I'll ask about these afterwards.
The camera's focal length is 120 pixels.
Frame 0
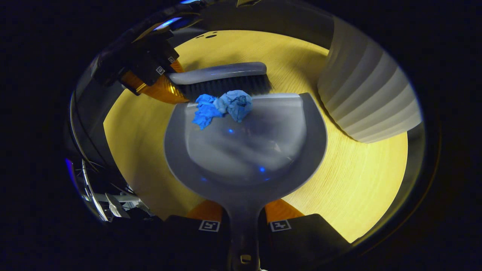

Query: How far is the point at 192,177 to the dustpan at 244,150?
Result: 7 centimetres
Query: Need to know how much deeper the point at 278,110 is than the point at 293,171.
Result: 3 centimetres
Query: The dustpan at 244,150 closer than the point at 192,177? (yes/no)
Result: No
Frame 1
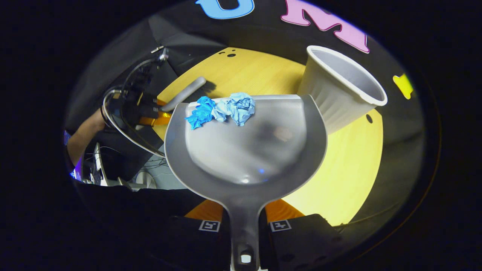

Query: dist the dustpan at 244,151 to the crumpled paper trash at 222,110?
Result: 7 centimetres
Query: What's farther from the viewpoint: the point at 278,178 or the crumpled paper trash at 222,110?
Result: The crumpled paper trash at 222,110
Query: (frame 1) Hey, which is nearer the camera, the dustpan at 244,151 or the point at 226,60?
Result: The dustpan at 244,151
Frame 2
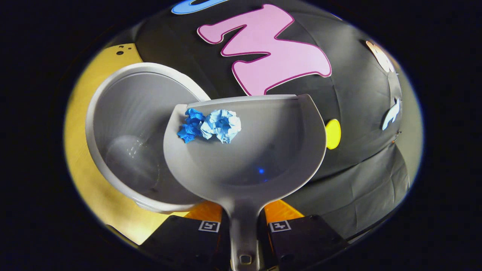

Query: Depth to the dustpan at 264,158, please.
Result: 15 centimetres
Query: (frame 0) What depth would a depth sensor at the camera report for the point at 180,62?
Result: 25 centimetres
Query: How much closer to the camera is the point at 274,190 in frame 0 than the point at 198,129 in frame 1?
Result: 5 centimetres
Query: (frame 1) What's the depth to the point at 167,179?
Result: 115 centimetres
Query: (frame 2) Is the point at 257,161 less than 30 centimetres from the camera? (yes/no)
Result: Yes
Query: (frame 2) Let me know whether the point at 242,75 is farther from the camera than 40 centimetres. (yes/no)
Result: No
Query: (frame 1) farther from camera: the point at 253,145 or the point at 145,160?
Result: The point at 145,160
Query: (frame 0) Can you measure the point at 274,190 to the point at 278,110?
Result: 11 centimetres
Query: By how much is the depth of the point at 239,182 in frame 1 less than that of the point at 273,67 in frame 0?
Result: 6 centimetres
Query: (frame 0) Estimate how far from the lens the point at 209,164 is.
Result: 15 centimetres
